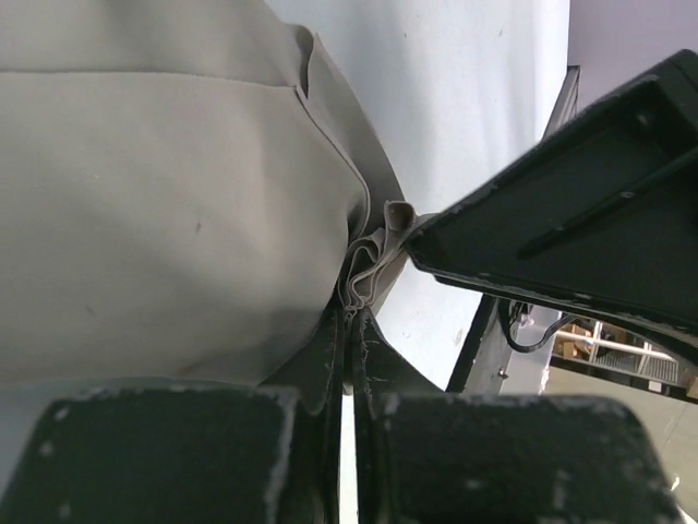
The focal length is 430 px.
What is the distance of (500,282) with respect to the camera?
129 mm

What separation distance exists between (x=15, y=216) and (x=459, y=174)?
225 millimetres

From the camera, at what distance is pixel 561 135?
11.7 cm

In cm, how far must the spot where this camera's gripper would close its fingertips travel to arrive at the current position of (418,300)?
8.7

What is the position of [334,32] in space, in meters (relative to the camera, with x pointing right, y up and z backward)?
(-0.006, 0.073, -0.133)

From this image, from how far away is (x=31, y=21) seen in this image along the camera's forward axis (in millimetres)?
67

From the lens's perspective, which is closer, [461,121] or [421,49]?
[421,49]

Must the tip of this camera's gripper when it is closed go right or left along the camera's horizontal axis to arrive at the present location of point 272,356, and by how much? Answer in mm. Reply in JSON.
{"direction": "left", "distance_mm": 22}

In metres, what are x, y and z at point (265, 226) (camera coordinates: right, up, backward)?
(-0.023, 0.010, -0.111)

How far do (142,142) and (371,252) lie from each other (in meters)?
0.08

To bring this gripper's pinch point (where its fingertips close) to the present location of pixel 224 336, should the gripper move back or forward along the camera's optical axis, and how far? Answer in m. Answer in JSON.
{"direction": "back", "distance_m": 0.043}

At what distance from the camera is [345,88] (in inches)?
5.15

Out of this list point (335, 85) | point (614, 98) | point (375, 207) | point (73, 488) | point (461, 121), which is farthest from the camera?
point (461, 121)

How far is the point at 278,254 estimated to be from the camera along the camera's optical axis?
0.379 feet

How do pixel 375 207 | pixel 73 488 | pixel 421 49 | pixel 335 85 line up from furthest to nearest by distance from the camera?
1. pixel 421 49
2. pixel 375 207
3. pixel 335 85
4. pixel 73 488

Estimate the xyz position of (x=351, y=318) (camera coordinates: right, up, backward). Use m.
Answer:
(0.000, -0.016, -0.130)

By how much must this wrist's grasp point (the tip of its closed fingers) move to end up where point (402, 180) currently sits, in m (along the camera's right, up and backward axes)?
(0.024, 0.056, -0.041)

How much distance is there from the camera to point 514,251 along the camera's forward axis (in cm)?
12.7

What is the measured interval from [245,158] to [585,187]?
93 millimetres

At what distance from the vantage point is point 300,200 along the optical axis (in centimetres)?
12.2

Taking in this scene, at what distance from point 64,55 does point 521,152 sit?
14.96 inches

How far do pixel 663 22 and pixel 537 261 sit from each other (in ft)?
1.89

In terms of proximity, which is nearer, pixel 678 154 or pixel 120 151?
pixel 120 151

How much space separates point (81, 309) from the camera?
0.257ft

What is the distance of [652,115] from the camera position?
109 millimetres

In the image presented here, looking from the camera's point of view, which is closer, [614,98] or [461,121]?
[614,98]

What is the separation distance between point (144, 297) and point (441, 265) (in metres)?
0.09
